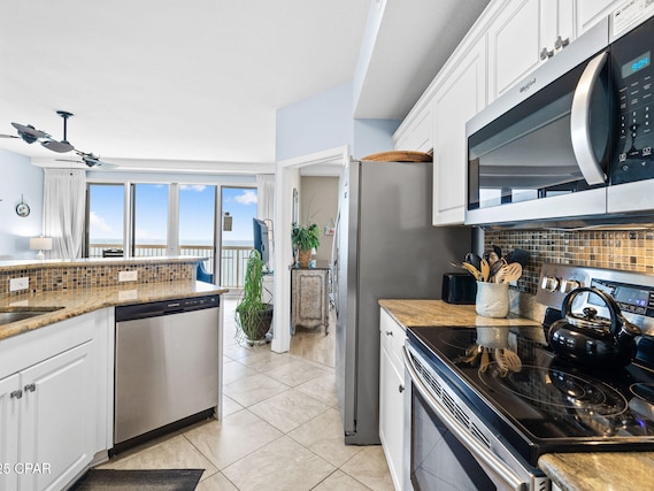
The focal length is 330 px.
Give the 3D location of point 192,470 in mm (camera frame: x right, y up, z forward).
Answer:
(-693, -1165, 1712)

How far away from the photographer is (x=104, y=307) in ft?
5.61

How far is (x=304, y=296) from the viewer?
4.21 m

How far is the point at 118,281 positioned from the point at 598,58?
2.71m

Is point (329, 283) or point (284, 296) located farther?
point (329, 283)

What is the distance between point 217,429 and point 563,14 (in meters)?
2.55

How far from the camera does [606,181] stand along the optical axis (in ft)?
2.29

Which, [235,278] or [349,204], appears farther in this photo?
[235,278]

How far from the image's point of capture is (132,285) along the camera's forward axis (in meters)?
2.35

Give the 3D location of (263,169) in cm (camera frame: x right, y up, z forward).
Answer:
(-121, 146, 632)

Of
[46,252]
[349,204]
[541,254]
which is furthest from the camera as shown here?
[46,252]

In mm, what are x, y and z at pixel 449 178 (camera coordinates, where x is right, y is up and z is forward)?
(614, 332, 1614)

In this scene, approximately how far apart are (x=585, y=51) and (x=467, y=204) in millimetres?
675

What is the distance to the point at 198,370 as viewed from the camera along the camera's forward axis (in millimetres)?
2103

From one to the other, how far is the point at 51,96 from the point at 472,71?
13.4ft

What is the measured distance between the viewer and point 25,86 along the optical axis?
3.22m

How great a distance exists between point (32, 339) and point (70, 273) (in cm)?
95

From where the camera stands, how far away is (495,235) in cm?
177

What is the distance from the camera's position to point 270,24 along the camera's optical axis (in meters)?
2.25

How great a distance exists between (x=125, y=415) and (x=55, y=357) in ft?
1.86

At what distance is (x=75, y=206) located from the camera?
20.8 feet

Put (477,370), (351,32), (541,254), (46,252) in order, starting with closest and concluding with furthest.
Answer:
(477,370) < (541,254) < (351,32) < (46,252)

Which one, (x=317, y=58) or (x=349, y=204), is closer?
(x=349, y=204)
